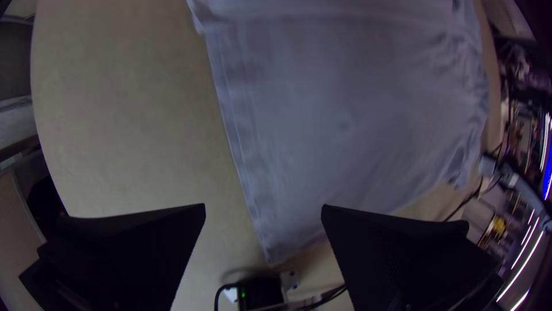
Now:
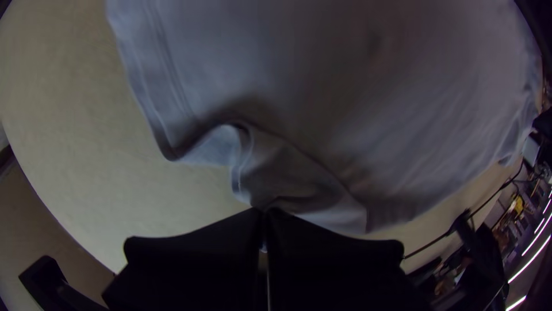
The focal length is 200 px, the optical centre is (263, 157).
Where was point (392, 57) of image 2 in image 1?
[356, 126]
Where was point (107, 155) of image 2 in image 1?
[185, 173]
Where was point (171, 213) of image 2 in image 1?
[223, 219]
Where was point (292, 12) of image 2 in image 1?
[311, 106]
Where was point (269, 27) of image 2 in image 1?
[301, 113]
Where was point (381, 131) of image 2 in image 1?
[351, 165]
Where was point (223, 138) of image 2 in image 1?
[274, 167]
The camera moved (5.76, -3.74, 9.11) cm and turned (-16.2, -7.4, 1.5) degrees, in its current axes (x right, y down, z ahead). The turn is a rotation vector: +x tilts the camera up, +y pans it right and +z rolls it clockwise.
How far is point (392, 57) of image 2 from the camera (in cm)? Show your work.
Match in image 1: (356, 126)
Lens distortion: too large to triangulate
Depth ≈ 8.5 cm
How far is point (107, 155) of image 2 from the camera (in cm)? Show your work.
Match in image 1: (185, 173)
Lens distortion: too large to triangulate
Depth ≈ 11.1 cm
